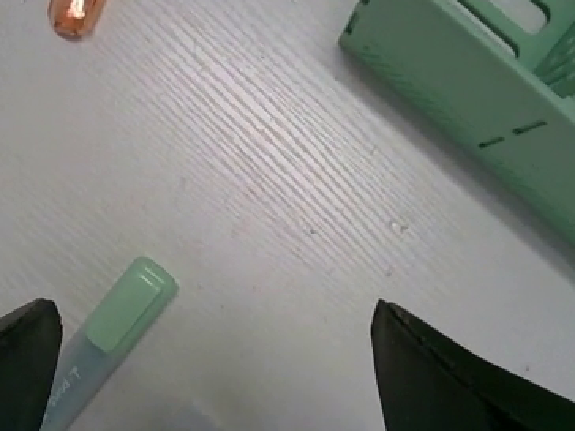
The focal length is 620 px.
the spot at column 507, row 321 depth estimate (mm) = 305
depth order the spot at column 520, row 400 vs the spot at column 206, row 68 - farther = spot at column 206, row 68
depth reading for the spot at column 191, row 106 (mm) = 297
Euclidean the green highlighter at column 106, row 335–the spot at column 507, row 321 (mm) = 191
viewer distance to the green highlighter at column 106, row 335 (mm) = 274
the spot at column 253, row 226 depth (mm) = 297
